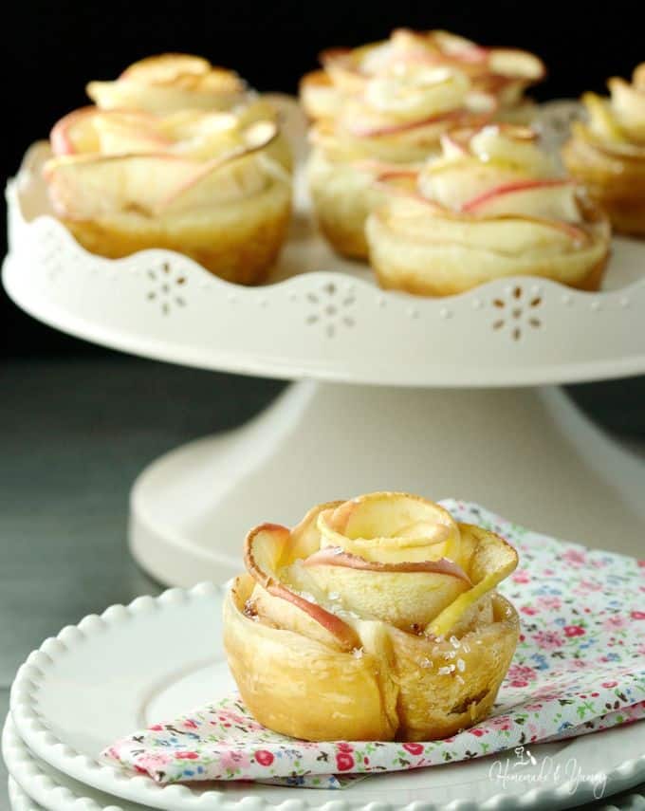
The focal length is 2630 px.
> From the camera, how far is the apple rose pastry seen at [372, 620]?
From where the picture was taken, the apple rose pastry seen at [372, 620] is about 26in away.
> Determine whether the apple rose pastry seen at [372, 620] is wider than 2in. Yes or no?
yes
